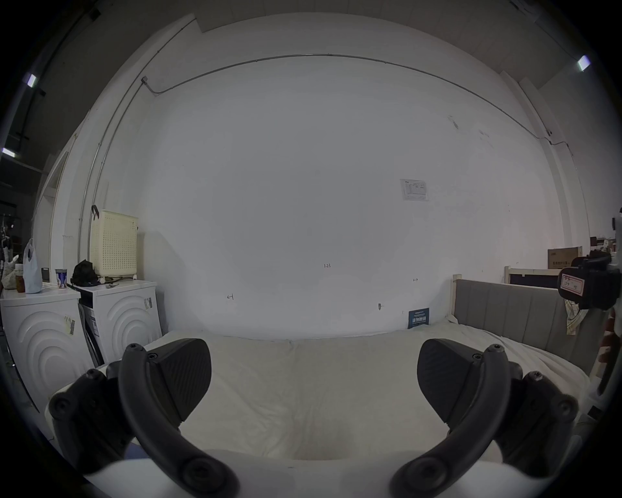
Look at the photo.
Q1. I'd like the distance from the camera to the point at (224, 181). No need to be exact.
A1. Looks like 46 inches.

Q2. I'd like the distance from the camera to the point at (464, 311). No need to be exact.
A2. Looks like 35 inches.

Q3. I'd like the distance from the camera to the point at (410, 311). No need to be exact.
A3. Looks like 44 inches.

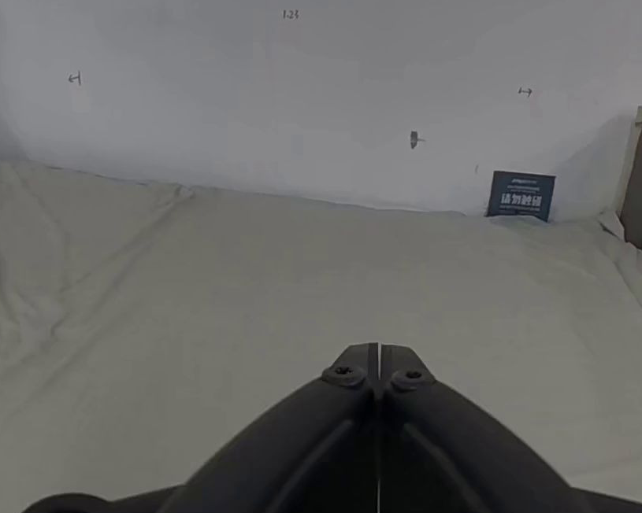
Q4. I'd like the distance from the camera to the point at (474, 75). No need to be exact.
A4. Looks like 39 inches.

Q5. I'd like the distance from the camera to the point at (551, 186). No need to be exact.
A5. Looks like 43 inches.

Q6. I'd like the distance from the camera to the point at (390, 338). No need to be exact.
A6. Looks like 25 inches.

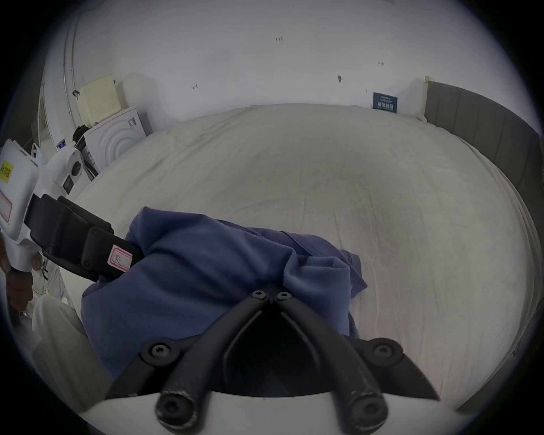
Q7. I'd like the distance from the camera to the point at (308, 146). No need to be exact.
A7. Looks like 11 inches.

Q8. I'd like the distance from the camera to the point at (223, 181). No need to be exact.
A8. Looks like 9 inches.

Q9. I'd like the distance from the camera to the point at (315, 180). No need to be exact.
A9. Looks like 8 inches.

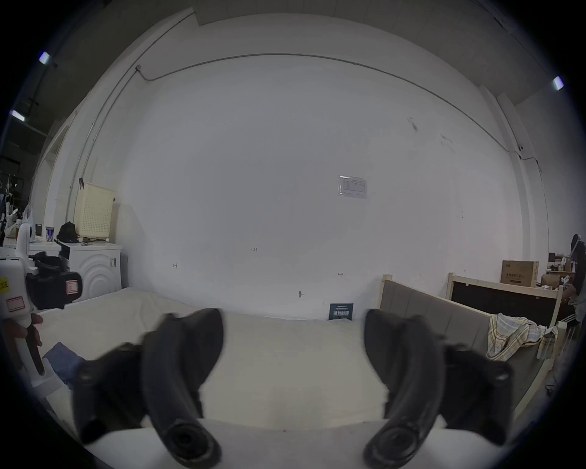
Q10. I'd like the distance from the camera to the point at (197, 100). No need to be exact.
A10. Looks like 48 inches.

Q11. I'd like the distance from the camera to the point at (379, 296). No need to be exact.
A11. Looks like 44 inches.

Q12. I'd like the distance from the camera to the point at (202, 191). No need to be exact.
A12. Looks like 47 inches.

